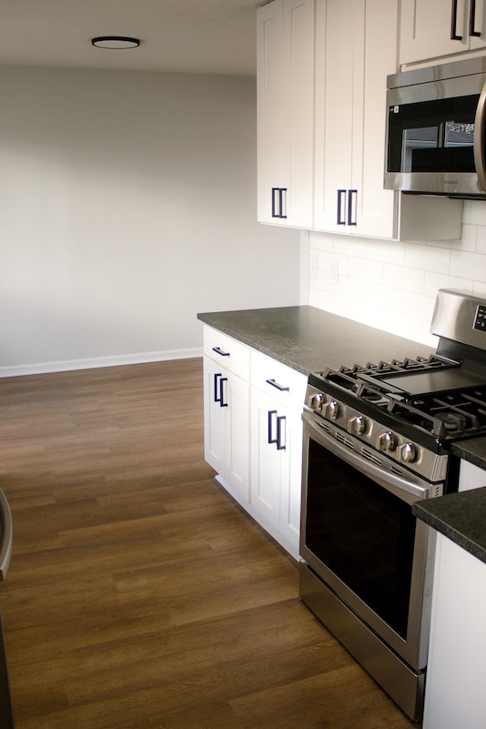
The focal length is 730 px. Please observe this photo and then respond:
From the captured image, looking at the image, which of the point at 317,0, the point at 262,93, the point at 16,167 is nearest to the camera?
the point at 317,0

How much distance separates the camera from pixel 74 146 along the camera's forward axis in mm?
5761

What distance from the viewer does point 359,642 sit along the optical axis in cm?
240

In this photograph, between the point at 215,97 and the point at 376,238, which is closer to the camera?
the point at 376,238

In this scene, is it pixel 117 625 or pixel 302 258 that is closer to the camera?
pixel 117 625

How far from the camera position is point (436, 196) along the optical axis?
250 centimetres

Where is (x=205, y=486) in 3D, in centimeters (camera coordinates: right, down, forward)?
(-20, 64, 385)

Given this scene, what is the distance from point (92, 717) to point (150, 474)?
1837 millimetres

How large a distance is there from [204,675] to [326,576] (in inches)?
20.5

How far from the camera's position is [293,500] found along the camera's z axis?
2916mm

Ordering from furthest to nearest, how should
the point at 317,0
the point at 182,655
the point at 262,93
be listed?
1. the point at 262,93
2. the point at 317,0
3. the point at 182,655

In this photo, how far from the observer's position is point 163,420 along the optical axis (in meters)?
4.88

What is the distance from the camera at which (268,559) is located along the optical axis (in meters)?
3.11

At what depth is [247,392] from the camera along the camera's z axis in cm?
329

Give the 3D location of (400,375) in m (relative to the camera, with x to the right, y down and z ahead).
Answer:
(0.54, 0.04, 2.50)

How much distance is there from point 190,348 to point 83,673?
14.1ft

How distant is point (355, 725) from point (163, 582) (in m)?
1.03

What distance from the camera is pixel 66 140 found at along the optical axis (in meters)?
5.73

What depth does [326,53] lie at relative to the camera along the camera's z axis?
2963mm

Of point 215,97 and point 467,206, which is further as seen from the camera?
point 215,97

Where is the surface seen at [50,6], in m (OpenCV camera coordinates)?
(-0.93, -1.72, 3.48)

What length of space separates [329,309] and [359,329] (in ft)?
1.38

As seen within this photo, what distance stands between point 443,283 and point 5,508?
184 centimetres
